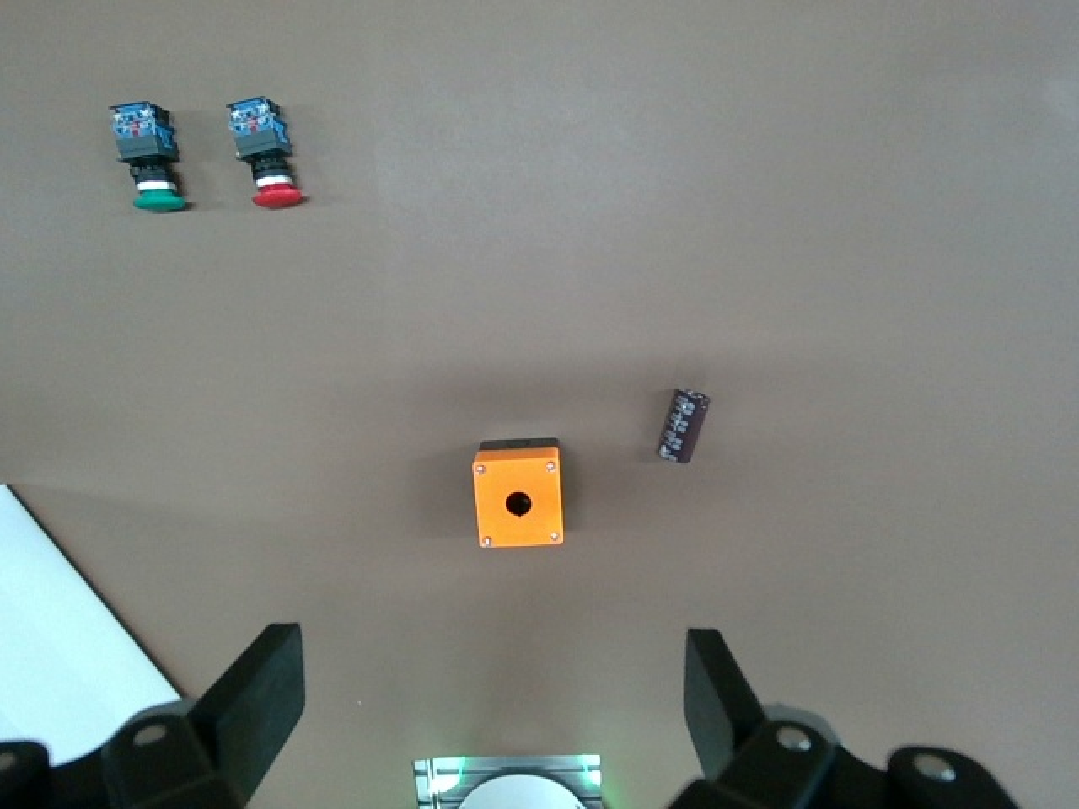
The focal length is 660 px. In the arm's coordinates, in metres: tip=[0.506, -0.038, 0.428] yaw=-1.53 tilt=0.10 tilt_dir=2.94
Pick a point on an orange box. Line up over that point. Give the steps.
Orange box: at (515, 472)
Going straight down, the gripper lands at: (538, 372)
Gap right in the picture ≈ -0.019 m
Gap up in the picture ≈ -0.075 m
Picture right, in the arm's axes = (cos(yaw), sin(yaw)) = (cos(-1.53), sin(-1.53)) = (0.041, -0.999)
Picture up, in the arm's axes = (-sin(yaw), cos(yaw)) = (0.999, 0.041)
Move = gap right × picture right + gap up × picture up = -0.019 × (0.041, -0.999) + (-0.075) × (0.999, 0.041) = (-0.076, 0.016) m
Goal = tip + move = (0.506, -0.038) + (-0.076, 0.016) = (0.430, -0.022) m
Distance to move = √((-0.076)² + 0.016²) = 0.078 m
Already lined up (within 0.02 m)? 0.078 ≥ 0.02, so no
